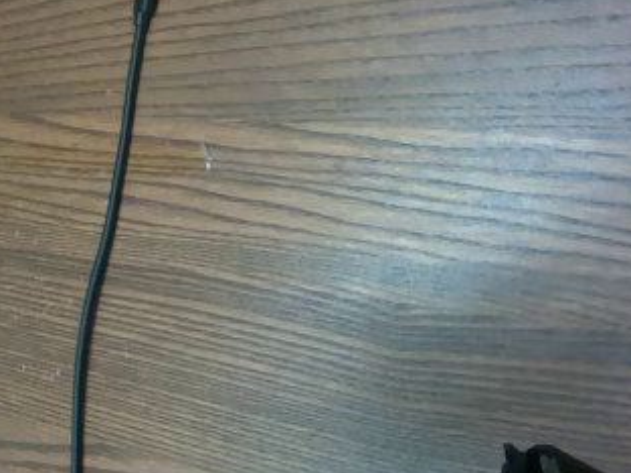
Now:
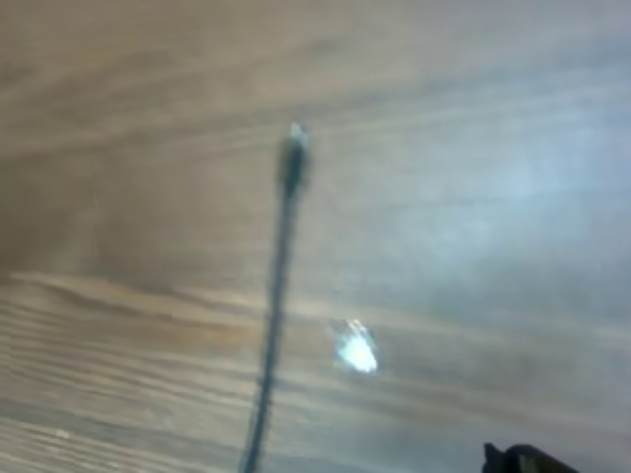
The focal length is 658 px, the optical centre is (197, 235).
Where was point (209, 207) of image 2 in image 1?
[76, 39]
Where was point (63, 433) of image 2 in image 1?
out of view
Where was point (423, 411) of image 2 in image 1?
[250, 218]
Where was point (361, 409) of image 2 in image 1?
[197, 219]
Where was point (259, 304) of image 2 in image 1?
[115, 129]
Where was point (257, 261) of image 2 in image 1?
[116, 88]
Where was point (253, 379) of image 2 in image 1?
[108, 197]
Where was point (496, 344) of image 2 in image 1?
[314, 154]
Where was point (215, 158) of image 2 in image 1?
out of view
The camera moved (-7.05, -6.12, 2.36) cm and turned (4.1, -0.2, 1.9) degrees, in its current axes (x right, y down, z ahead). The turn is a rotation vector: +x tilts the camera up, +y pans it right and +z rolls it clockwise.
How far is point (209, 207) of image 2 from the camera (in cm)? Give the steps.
In image 1: (76, 39)
Lens distortion: small
With the camera's turn undone = (76, 39) rotated by (-4.1, 0.2, -1.9) degrees = (75, 93)
Parallax in x = 75 - 209 = -134 px
Pixels from centre = 75 - 197 = -122 px
Depth = (focal length * move right - pixels from centre * move ahead) / parallax = (658 * (-7.05) - (-122) * 2.36) / (-134) = (-4638.9 - (-287.92)) / (-134) = -4350.98 / (-134) = 32.5 cm
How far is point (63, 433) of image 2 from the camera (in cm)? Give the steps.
In image 1: out of view, so can't triangulate
Depth by eye ≈ 34.9 cm
